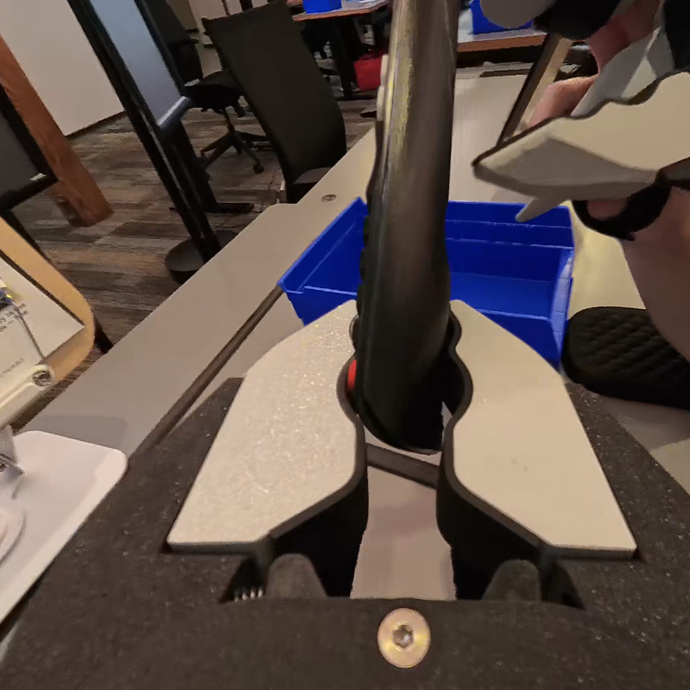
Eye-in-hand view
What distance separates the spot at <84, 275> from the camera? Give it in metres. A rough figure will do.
2.46
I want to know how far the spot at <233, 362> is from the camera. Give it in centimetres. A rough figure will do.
56
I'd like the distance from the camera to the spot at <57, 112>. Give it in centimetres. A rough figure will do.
454
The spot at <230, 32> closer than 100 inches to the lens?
yes
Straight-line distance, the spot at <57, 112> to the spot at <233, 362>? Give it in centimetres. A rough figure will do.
523
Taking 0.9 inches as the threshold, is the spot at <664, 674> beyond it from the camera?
yes
